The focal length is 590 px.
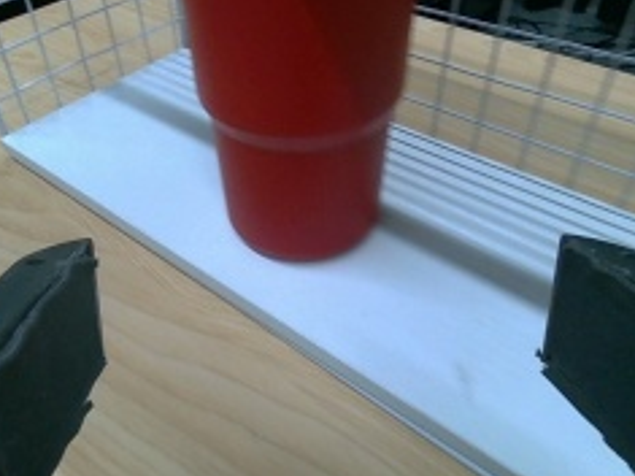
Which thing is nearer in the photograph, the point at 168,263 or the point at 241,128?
the point at 241,128

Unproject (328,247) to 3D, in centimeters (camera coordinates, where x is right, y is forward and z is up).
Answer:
(0.4, 26.7, -0.4)

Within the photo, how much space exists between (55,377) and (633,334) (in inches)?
3.03

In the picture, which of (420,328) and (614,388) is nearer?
(614,388)

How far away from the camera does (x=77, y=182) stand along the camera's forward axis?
0.318 metres

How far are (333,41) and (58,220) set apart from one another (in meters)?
0.188

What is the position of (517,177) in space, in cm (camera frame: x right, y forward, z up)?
(10.6, 32.1, 3.3)

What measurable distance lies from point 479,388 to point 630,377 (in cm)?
15.1

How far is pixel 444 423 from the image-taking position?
216mm

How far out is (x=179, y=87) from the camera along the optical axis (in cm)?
39.7

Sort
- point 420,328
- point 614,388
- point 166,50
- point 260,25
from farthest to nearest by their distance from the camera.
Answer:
point 166,50 → point 420,328 → point 260,25 → point 614,388

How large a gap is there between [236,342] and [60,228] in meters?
0.123

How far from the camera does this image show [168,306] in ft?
0.861

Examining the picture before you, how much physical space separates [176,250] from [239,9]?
12.7 centimetres

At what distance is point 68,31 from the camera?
48.0cm

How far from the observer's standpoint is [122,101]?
1.250 feet

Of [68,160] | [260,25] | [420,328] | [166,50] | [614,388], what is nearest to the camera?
[614,388]

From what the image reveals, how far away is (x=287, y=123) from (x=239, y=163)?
0.115 ft

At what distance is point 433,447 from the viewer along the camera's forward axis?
0.220 meters

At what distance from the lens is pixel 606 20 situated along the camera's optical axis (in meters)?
1.970

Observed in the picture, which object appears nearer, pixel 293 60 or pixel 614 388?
pixel 614 388

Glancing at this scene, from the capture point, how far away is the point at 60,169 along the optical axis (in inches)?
12.84

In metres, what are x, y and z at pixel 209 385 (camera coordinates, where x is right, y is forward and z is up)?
(-0.044, 0.234, -0.059)
